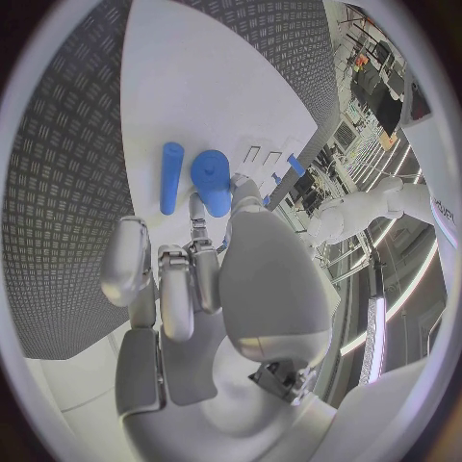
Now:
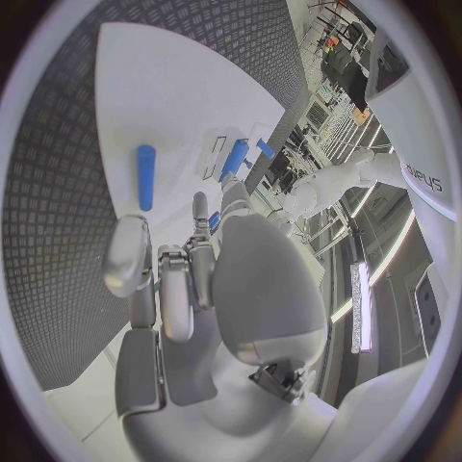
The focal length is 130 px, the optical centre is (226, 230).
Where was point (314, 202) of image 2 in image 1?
[340, 229]
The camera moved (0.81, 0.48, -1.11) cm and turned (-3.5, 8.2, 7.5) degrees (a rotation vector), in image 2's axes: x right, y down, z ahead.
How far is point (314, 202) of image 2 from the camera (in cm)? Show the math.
Match in image 1: (340, 229)
Lens distortion: too large to triangulate
Depth ≈ 35.9 cm
